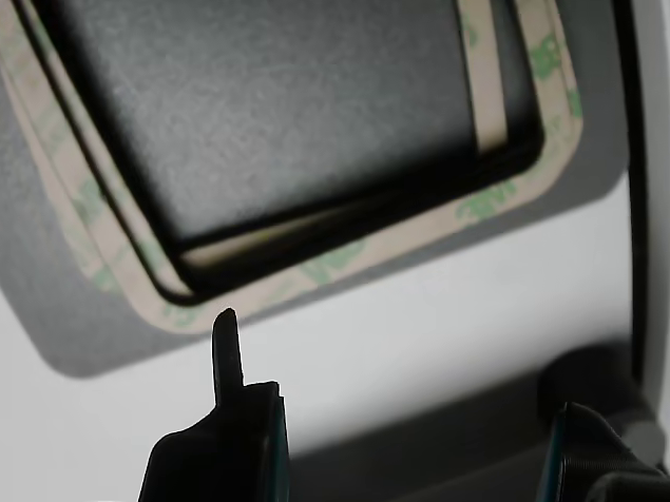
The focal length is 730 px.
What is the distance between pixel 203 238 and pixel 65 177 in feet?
0.192

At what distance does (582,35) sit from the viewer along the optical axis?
0.239 meters

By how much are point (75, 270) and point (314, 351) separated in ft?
0.334

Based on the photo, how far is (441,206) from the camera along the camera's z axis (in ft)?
0.831

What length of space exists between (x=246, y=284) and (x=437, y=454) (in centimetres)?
14.7

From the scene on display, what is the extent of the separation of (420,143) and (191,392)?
137mm

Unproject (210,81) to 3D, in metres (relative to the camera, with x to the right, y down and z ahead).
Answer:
(-0.041, -0.055, 0.229)

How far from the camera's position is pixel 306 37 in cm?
22.6

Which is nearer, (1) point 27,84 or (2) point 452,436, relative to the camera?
(1) point 27,84

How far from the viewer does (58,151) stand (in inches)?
8.39

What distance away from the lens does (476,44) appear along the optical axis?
0.235 m

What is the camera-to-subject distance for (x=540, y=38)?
0.757 feet

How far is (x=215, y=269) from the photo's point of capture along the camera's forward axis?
25.6 centimetres

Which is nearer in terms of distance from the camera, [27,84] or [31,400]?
[27,84]

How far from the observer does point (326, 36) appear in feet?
0.745

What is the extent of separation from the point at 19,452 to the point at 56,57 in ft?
0.630

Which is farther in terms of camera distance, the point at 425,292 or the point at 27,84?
the point at 425,292

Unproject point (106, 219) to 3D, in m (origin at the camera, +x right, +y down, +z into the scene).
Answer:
(-0.076, -0.011, 0.230)

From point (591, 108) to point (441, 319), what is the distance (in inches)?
4.18

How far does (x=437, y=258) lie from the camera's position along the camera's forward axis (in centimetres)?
28.0

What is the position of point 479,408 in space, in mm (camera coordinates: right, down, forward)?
(67, 73, 328)
